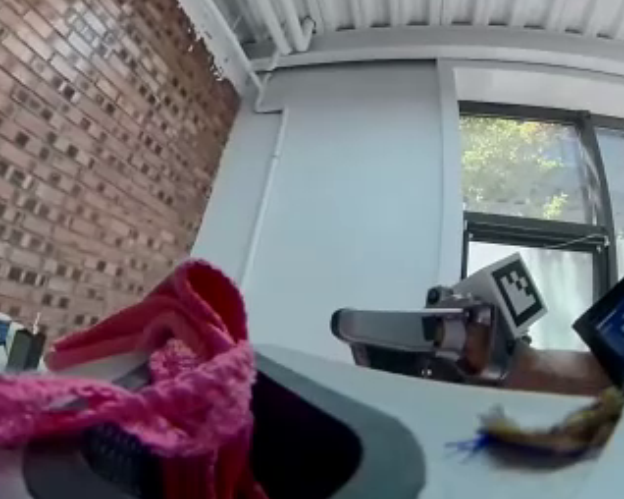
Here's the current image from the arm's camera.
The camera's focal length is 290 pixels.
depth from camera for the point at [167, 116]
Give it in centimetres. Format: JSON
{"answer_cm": 123.7}
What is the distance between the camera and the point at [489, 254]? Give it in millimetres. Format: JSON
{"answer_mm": 1576}
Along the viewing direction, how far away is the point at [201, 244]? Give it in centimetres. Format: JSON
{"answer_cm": 163.9}
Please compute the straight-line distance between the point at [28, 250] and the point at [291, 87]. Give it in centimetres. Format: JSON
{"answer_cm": 175.7}
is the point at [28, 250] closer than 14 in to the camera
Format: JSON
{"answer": false}
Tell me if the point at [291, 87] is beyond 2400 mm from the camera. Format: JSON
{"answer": false}
